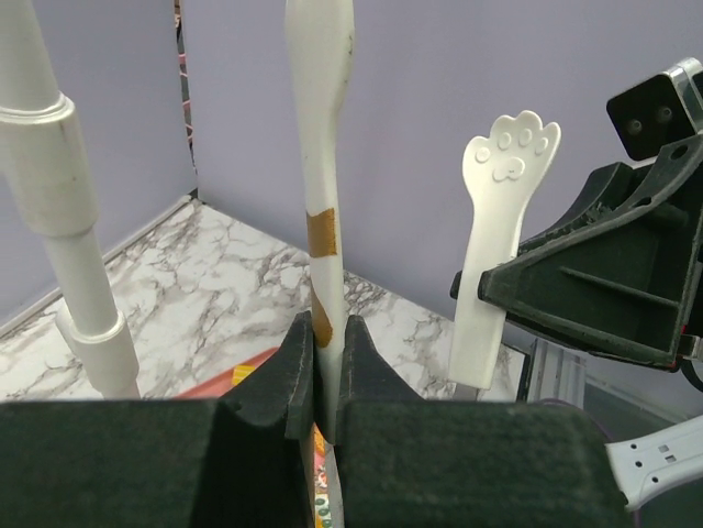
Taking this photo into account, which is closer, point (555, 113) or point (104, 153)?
point (555, 113)

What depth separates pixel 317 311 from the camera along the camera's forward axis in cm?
11.2

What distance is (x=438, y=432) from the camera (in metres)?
0.032

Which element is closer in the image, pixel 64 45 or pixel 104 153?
pixel 64 45

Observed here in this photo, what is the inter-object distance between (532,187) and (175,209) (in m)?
0.809

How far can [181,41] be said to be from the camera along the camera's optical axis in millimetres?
720

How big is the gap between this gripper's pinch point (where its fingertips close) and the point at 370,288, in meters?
0.658

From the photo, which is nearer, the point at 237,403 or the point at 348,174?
the point at 237,403

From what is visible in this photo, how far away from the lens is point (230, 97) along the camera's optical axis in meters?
0.748

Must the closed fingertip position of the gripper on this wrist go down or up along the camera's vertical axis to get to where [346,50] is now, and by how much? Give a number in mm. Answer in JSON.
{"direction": "up", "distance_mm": 65}

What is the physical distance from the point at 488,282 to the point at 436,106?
494 mm

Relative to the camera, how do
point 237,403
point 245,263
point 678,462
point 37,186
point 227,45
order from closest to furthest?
point 237,403, point 37,186, point 678,462, point 227,45, point 245,263

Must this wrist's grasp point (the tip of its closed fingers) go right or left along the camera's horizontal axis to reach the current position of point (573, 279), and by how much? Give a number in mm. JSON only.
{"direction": "right", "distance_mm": 99}

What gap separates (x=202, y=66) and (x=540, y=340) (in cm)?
77.0

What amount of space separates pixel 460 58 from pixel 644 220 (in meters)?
0.445

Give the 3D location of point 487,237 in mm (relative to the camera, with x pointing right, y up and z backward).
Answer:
(57, 14, -187)

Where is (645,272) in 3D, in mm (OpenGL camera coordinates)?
(127, -1, -187)

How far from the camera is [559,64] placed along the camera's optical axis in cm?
50.9

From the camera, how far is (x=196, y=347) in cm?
65.1

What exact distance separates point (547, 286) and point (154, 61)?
73.7 cm

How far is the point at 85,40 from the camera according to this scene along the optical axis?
57.1 cm

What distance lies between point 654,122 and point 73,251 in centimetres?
32.8

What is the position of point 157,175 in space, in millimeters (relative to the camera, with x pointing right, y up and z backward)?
(-373, 177, -807)

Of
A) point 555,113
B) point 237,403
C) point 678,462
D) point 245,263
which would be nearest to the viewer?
point 237,403

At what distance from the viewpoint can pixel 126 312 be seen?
66.9cm

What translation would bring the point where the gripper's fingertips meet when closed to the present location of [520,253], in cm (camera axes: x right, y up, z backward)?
(7.9, 2.6, -3.9)

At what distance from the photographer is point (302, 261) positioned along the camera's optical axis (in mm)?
822
